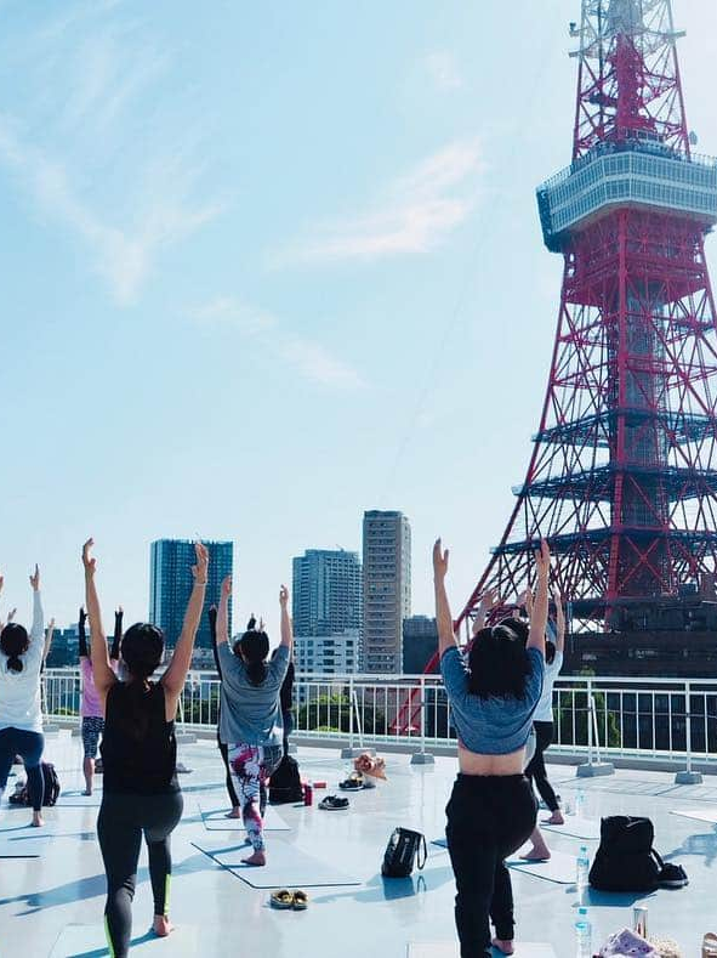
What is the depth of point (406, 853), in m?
7.227
